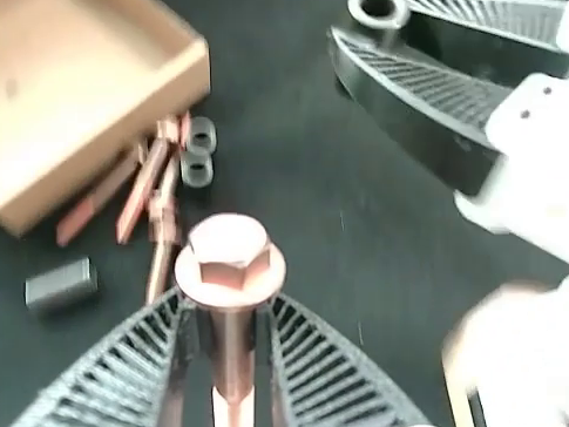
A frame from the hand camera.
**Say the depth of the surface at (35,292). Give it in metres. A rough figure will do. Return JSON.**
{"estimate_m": 0.28}

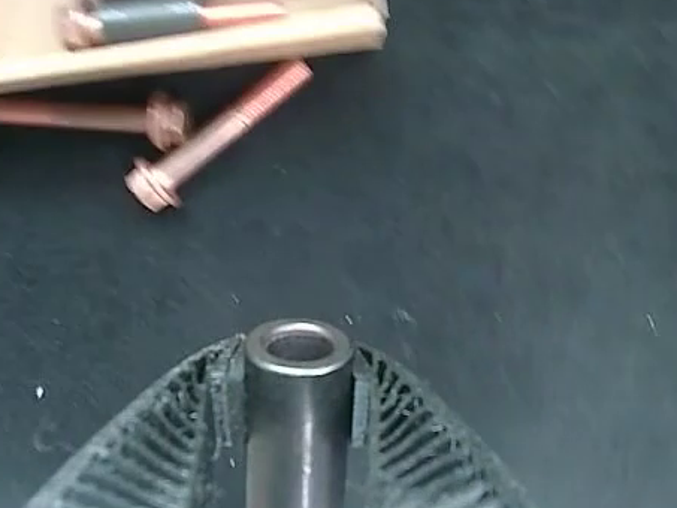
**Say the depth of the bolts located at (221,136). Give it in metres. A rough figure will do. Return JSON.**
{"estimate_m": 0.24}

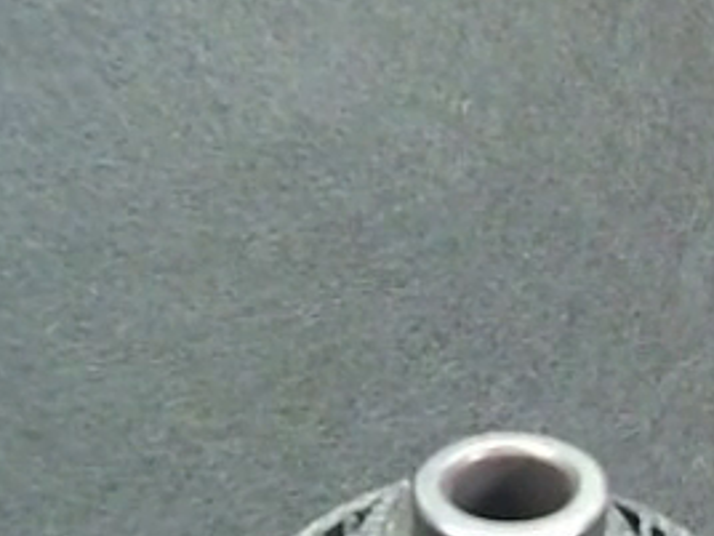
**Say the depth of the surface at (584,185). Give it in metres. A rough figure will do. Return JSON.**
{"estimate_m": 0.27}

